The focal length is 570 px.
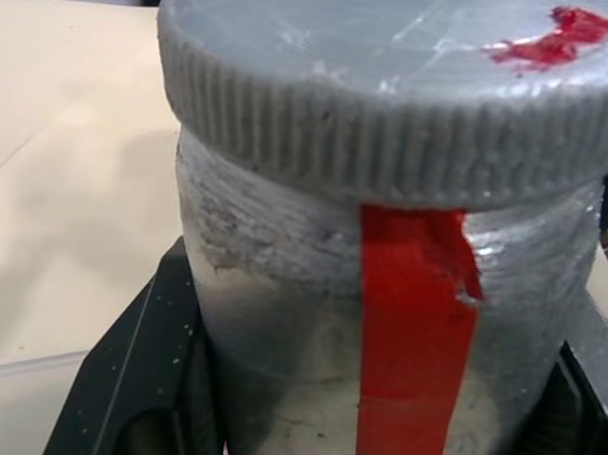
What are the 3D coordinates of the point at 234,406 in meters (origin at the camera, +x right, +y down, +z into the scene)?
(-0.008, 0.021, 0.068)

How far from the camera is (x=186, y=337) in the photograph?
6.5 cm

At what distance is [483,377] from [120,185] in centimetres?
33.4

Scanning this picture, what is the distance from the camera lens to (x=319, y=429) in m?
0.062

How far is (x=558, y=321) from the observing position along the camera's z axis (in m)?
0.059

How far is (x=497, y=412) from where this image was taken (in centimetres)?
6.1

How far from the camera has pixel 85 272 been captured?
29.5 centimetres

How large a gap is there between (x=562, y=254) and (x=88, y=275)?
0.274m

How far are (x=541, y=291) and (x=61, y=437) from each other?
5.0 centimetres

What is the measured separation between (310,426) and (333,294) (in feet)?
0.056

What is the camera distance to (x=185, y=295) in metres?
0.070

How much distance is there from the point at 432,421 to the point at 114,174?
1.127 ft

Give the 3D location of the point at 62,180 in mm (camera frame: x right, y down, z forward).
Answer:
(-153, -30, 361)

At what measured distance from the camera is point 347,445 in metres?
0.062

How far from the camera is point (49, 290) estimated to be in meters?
0.284

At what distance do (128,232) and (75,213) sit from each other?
0.039m

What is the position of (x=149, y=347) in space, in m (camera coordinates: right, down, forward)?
(-0.017, 0.013, 0.064)

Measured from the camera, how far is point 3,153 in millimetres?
385
